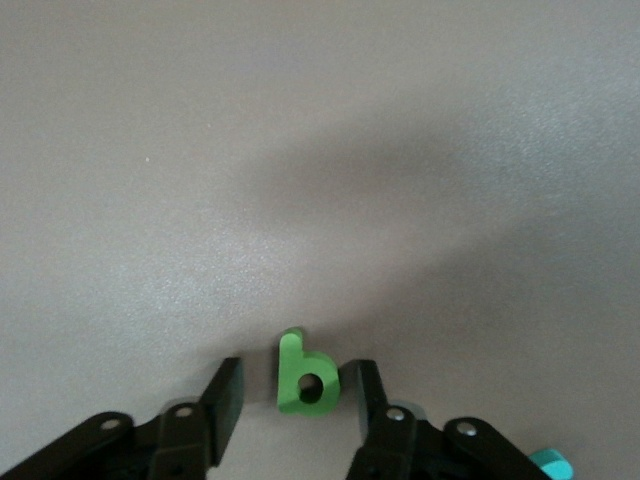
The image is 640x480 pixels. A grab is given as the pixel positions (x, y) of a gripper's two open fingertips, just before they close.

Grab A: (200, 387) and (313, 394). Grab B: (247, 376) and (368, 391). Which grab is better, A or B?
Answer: B

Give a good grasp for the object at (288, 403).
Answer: [[252, 367], [367, 371]]

